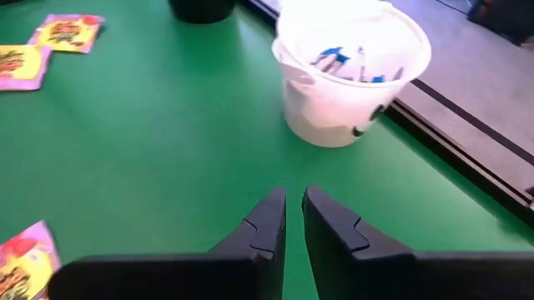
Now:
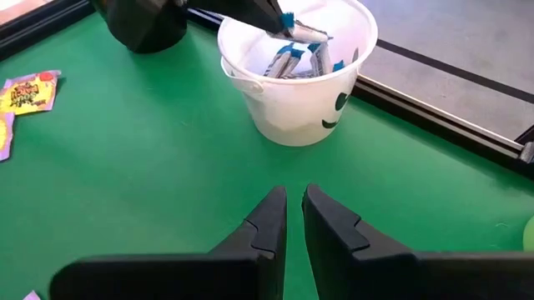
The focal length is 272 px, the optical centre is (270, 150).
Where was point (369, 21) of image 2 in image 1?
[422, 45]
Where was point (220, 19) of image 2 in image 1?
[269, 9]
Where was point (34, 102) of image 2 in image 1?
[73, 42]
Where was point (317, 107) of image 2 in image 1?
[355, 112]
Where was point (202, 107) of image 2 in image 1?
[235, 88]
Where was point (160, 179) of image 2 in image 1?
[182, 145]
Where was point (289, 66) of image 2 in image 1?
[332, 68]
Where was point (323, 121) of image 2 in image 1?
[354, 127]
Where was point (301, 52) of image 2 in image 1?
[345, 58]
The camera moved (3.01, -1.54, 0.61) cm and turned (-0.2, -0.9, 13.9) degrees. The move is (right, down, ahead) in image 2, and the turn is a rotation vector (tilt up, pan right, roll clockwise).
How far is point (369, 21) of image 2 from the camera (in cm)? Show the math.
Same point in image 1: (422, 45)
Lens distortion: small
With the camera's turn undone = (422, 45) rotated by (0.2, 0.9, -13.9) degrees = (398, 9)
Disparity in x = 398 - 369 = 29 px
Pixels from centre = 398 - 270 = 128 px
Depth = (focal length · move right - pixels from centre · move ahead) / disparity = (272 · 3.01 - 128 · 0.61) / 29 = (818.72 - 78.08) / 29 = 740.64 / 29 = 25.5 cm
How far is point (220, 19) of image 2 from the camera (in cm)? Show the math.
Same point in image 1: (269, 9)
Lens distortion: small
With the camera's turn undone = (269, 9) rotated by (0.2, 0.9, -13.9) degrees = (239, 12)
Disparity in x = 239 - 220 = 19 px
Pixels from centre = 239 - 270 = -31 px
Depth = (focal length · move right - pixels from centre · move ahead) / disparity = (272 · 3.01 - (-31) · 0.61) / 19 = (818.72 - (-18.91)) / 19 = 837.63 / 19 = 44.1 cm
